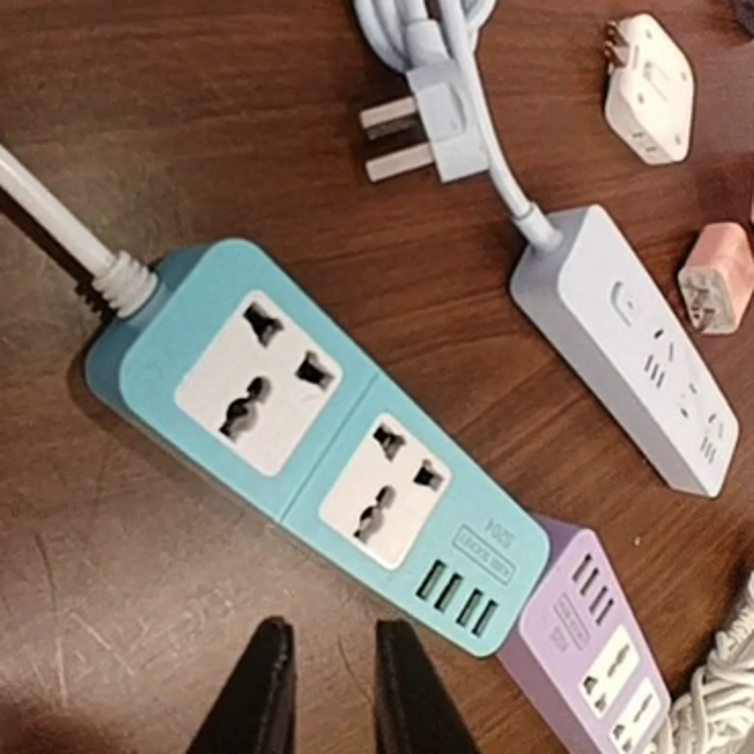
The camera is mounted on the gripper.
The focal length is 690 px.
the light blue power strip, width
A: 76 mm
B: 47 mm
B

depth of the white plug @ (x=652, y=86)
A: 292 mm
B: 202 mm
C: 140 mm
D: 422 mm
A

